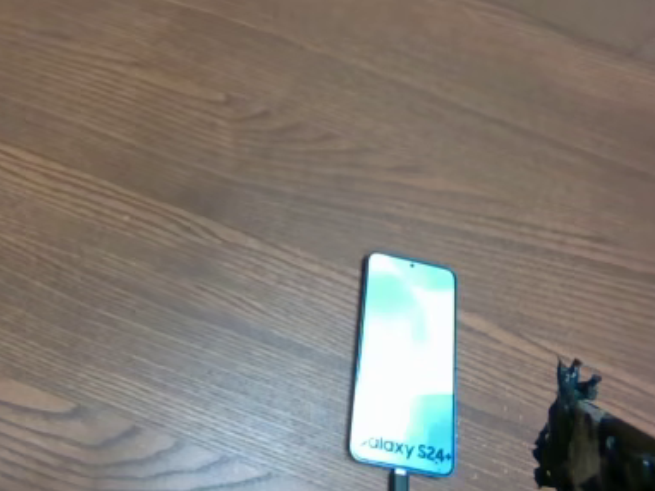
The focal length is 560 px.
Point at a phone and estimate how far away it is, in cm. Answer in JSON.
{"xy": [403, 397], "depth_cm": 40.2}
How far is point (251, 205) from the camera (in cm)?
45.1
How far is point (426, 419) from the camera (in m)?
0.398
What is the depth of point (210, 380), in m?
0.386
